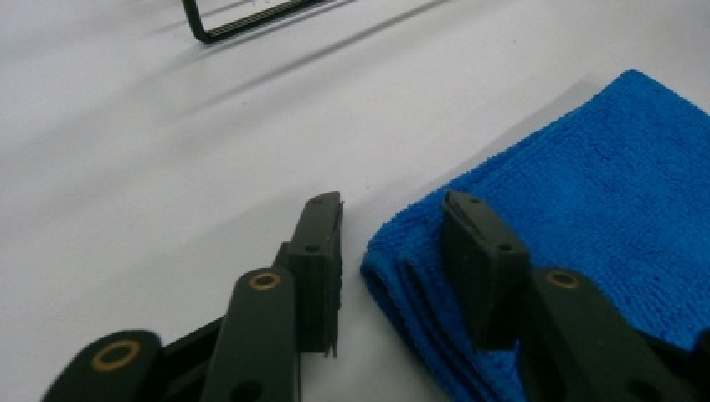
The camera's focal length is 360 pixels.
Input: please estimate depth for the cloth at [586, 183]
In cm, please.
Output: 11.1 cm
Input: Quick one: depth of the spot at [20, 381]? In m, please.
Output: 0.087 m
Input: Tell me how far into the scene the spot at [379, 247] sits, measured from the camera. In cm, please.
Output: 9.1 cm
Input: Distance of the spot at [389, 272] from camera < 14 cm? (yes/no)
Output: yes
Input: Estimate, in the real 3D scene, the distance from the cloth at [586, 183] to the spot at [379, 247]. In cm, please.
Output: 7.0 cm
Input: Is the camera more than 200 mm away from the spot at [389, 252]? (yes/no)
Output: no
